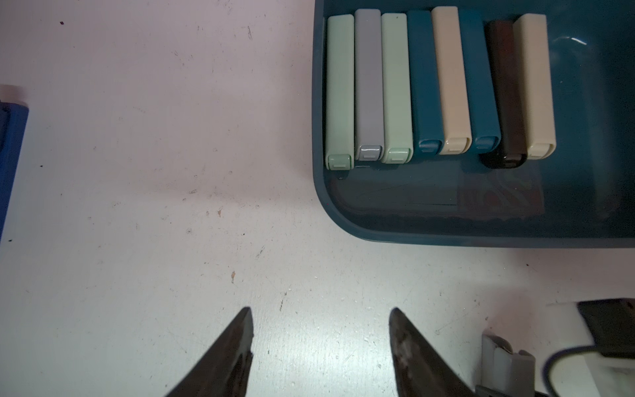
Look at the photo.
### Is the grey case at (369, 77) on the gripper's right or left side? Tell me briefly.
The grey case is positioned to the gripper's right.

### Check the wrist cam and decide if the hand goes up or down to aim at the grey case. Use a full sentence.
In image space, the end effector points at the grey case after moving up.

### tcp to the grey case along the approach axis, how far
Use a full sentence.
Along the tool axis, the grey case sits beyond the tool tip by 19.2 centimeters.

